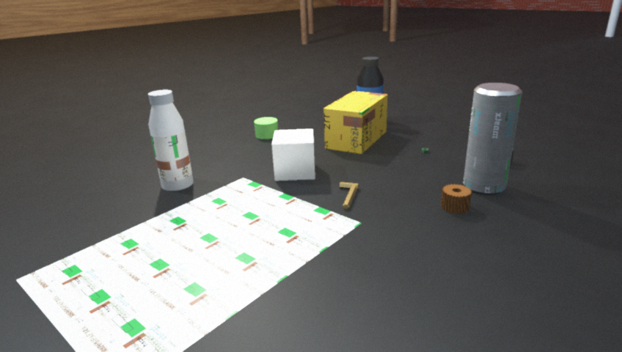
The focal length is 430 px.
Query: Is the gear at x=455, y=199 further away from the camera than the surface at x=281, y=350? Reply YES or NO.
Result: YES.
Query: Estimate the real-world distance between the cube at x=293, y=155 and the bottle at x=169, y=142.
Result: 16.7 cm.
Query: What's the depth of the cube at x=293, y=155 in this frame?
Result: 59.6 cm.
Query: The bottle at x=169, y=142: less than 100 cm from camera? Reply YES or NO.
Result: YES.
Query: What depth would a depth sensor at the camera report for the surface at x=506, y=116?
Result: 50.2 cm.
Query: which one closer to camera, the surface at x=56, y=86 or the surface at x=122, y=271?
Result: The surface at x=122, y=271.
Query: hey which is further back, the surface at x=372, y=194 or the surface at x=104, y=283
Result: The surface at x=372, y=194.
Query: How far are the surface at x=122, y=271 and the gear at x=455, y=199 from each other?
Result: 37.4 cm.
